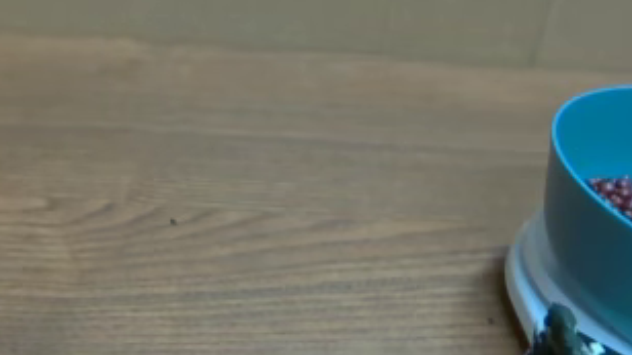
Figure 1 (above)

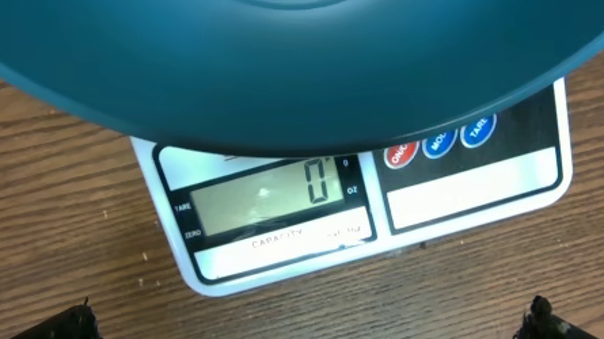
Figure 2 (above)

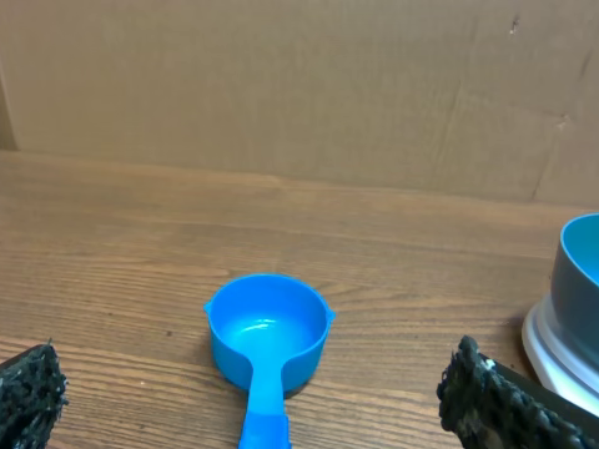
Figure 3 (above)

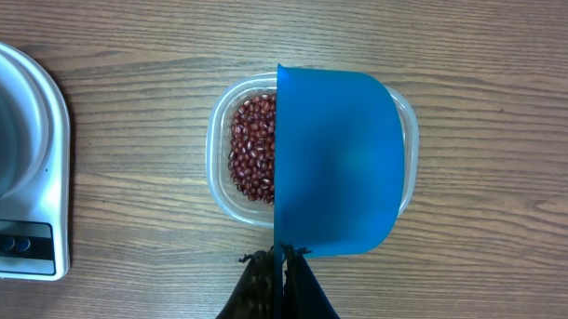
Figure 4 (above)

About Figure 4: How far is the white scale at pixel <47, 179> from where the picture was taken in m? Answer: 0.278
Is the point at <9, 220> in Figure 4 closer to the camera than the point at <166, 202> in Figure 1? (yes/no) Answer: yes
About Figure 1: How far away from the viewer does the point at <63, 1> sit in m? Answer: 0.576
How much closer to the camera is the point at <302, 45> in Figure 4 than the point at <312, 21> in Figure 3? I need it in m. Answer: 0.236
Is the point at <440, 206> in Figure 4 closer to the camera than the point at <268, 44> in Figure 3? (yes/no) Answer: yes
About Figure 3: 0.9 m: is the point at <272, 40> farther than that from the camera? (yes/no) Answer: no
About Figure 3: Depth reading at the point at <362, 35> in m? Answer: 0.532
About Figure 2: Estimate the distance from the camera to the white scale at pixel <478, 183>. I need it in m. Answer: 0.161
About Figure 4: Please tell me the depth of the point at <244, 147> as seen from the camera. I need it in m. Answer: 0.252
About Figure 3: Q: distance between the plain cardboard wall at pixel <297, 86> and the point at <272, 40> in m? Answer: 0.069
